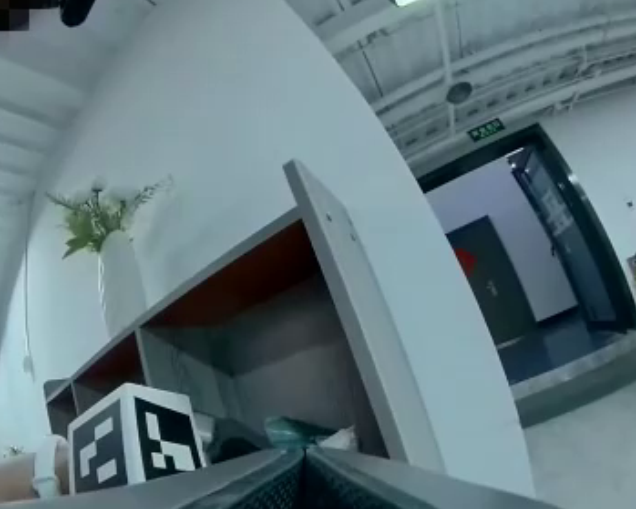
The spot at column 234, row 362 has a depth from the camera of 37.4 centimetres.
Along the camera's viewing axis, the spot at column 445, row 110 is 229.2 centimetres out.
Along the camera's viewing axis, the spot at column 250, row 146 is 44.9 centimetres out.
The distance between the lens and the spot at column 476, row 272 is 346.4 centimetres.
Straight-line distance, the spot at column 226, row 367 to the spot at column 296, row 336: 12.8 centimetres.
